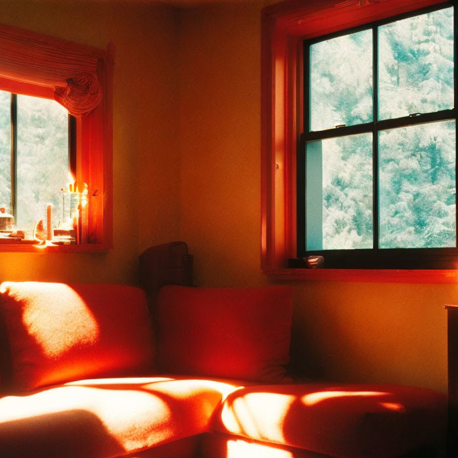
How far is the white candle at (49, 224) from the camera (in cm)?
323.4
